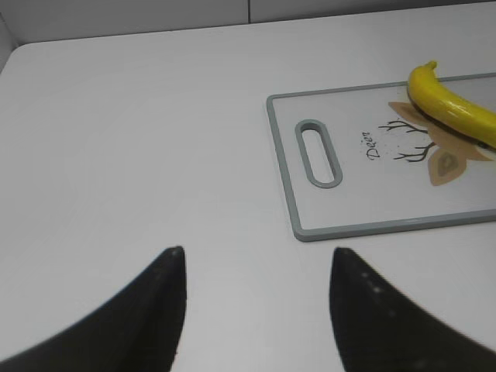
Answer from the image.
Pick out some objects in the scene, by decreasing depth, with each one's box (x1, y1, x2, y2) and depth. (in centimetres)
- yellow banana: [408, 60, 496, 147]; 43.8 cm
- white cutting board: [267, 74, 496, 241]; 43.0 cm

